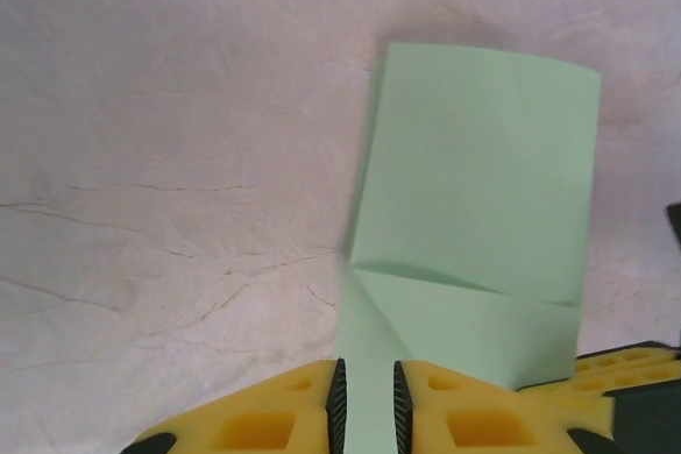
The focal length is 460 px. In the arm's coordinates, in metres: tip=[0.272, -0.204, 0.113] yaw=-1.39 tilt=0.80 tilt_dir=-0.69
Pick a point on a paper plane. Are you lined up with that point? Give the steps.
Paper plane: pixel (476, 197)
Spot straight below the gripper: (207, 314)
Offset right in the image ≈ 0.100 m
Offset up in the image ≈ 0.044 m
Image right, in the arm's axes = (cos(yaw), sin(yaw)) = (cos(-1.39), sin(-1.39)) = (0.180, -0.984)
Image up, in the arm's axes = (-sin(yaw), cos(yaw)) = (0.984, 0.180)
Move = offset right × image right + offset up × image up = 0.100 × (0.180, -0.984) + 0.044 × (0.984, 0.180) = (0.061, -0.090) m
Target = tip + move = (0.272, -0.204) + (0.061, -0.090) = (0.333, -0.294) m
Distance to move = √(0.061² + (-0.090)²) = 0.109 m
Lined up (within 0.02 m)? 0.109 ≥ 0.02, so no
